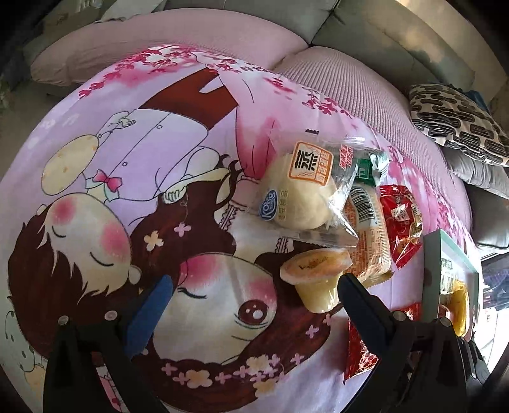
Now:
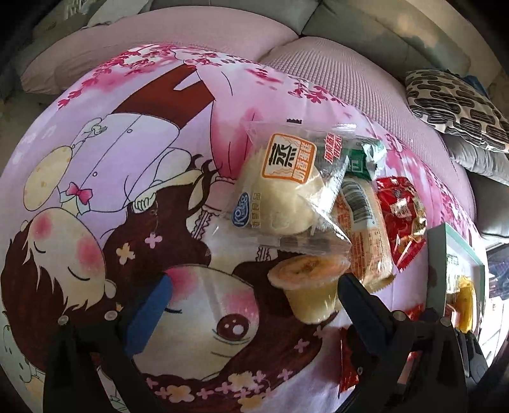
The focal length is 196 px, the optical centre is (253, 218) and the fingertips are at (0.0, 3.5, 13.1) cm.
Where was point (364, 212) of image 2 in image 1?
[368, 213]
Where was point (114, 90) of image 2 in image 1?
[137, 86]
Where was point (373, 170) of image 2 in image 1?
[378, 177]
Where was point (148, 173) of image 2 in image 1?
[179, 168]
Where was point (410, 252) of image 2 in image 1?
[407, 253]
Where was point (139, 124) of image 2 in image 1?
[168, 121]
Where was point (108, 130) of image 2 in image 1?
[137, 124]
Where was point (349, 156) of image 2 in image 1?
[358, 164]
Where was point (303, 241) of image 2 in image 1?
[316, 236]
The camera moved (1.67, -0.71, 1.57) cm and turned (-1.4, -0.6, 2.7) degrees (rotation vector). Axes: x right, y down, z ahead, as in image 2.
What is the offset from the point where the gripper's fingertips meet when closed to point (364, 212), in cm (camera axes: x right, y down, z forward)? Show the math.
Match in image 1: (368, 213)
Lens distortion: too large to triangulate
Estimated depth ≈ 11.6 cm
Right of the camera ≈ 7.4 cm
Down from the camera ≈ -0.4 cm
From the fingertips = (right, down, depth) - fingertips = (7.4, -0.4, 11.6) - (0.0, 3.5, 13.1) = (7.4, -3.9, -1.5) cm
Would the fingertips close on that exact spot? no
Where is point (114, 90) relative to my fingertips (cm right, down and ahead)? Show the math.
Match in image 1: (137, 86)
Lens distortion: too large to triangulate
Estimated depth ≈ 13.4 cm
Right of the camera ≈ -14.9 cm
Down from the camera ≈ -13.8 cm
From the fingertips = (right, down, depth) - fingertips = (-14.9, -13.8, 13.4) - (0.0, 3.5, 13.1) = (-14.9, -17.3, 0.3) cm
Would the fingertips close on that exact spot? no
